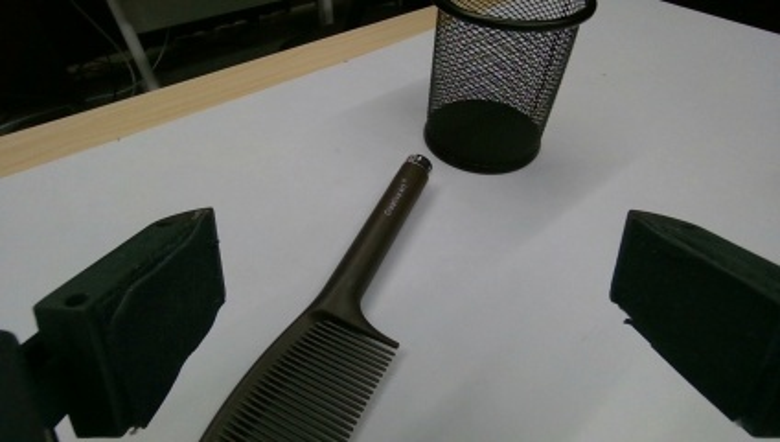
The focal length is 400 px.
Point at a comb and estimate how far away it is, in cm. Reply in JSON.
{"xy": [298, 398], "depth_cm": 16.1}
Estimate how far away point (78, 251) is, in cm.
22.0
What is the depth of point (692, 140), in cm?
29.3
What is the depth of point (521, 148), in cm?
25.7
